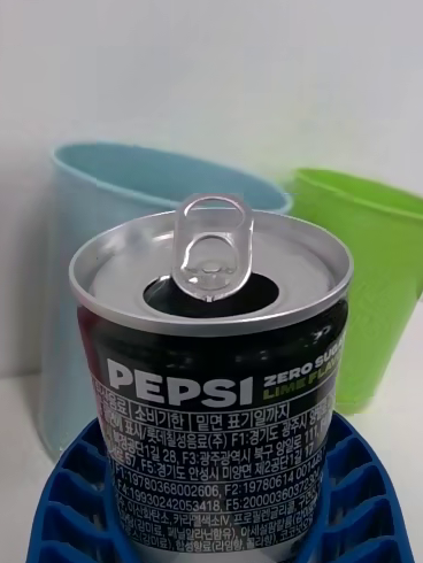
Prompt: Of the point at (328, 221) and the point at (264, 206), which is a longer way from the camera? Answer in a sentence.
Response: Of the point at (328, 221) and the point at (264, 206), the more distant from the viewpoint is the point at (328, 221).

Prompt: Verify: the point at (152, 175) has smaller depth from the camera than the point at (393, 128).
Response: yes

Prompt: Measure the straight-line distance from the point at (384, 175) to the point at (60, 17). Answer in a sentence.
Response: In the real scene, the point at (384, 175) and the point at (60, 17) are separated by 42.5 centimetres, point to point.

Prompt: What depth would a depth sensor at the camera report for the point at (60, 17)? Answer in a sentence.
Response: The z-distance from the camera to the point at (60, 17) is 31.0 centimetres.

Prompt: From where the camera sits, does the point at (351, 49) lie nearer than the point at (384, 175)?
Response: yes

